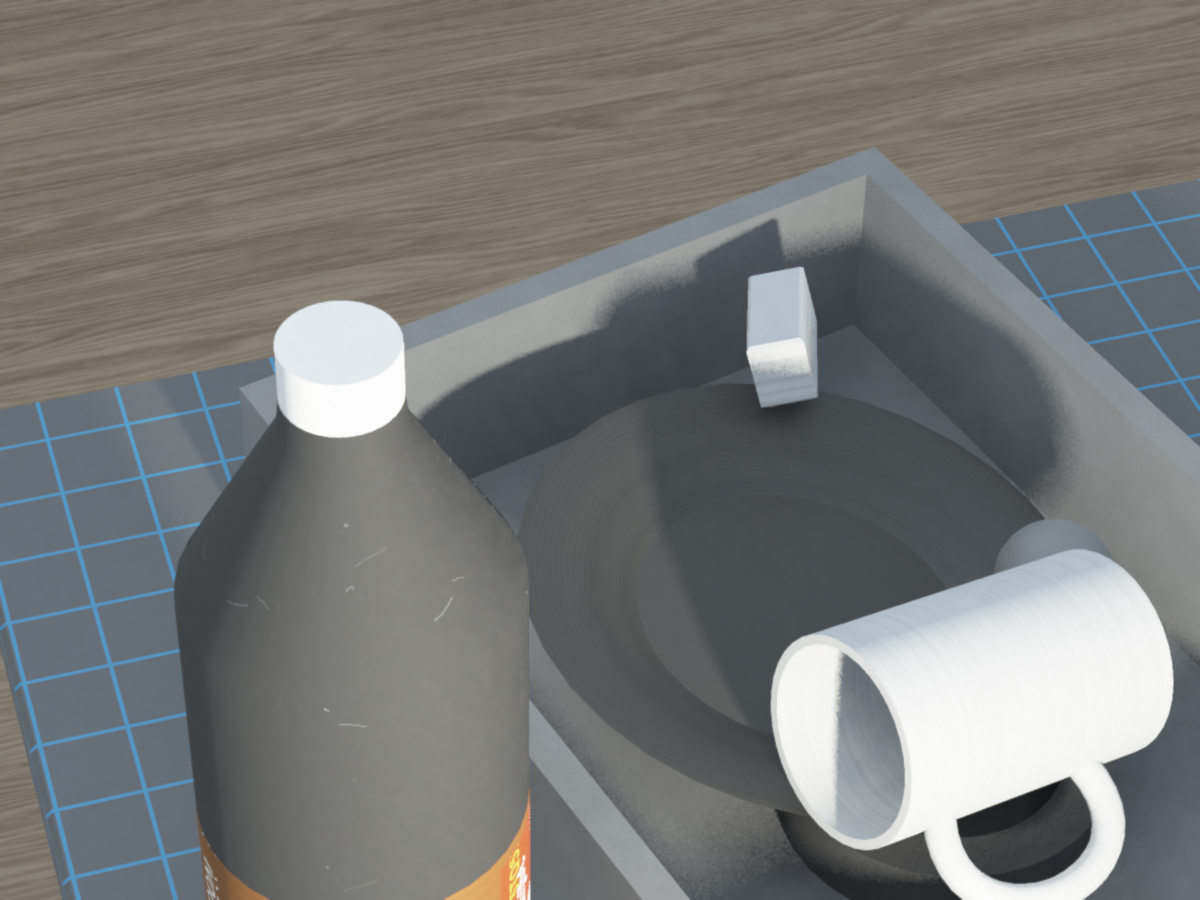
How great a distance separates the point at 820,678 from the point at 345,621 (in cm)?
25.7

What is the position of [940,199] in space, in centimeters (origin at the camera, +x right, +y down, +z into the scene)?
(28.1, -20.7, 271.3)

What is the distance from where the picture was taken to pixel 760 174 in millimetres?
2734

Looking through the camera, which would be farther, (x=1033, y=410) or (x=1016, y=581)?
(x=1033, y=410)

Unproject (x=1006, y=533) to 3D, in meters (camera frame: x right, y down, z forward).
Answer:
(0.137, 0.028, 1.109)

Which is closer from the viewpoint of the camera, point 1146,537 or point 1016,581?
point 1016,581

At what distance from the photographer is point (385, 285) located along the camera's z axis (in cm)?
262.3

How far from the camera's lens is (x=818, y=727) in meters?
1.003

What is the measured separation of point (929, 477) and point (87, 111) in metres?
1.774

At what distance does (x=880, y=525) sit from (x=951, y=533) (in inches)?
0.95

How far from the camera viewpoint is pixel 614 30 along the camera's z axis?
288.0cm

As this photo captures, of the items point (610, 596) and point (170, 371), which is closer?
point (610, 596)

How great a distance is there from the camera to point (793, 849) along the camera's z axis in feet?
3.455

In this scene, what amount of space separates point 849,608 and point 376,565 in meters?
0.336

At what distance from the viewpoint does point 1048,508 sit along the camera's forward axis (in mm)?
1165

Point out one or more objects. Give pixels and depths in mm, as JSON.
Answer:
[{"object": "block", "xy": [782, 337], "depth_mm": 1111}, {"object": "mug", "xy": [977, 712], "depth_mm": 957}]

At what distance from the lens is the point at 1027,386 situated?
1148 mm

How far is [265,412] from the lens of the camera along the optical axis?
1095 mm
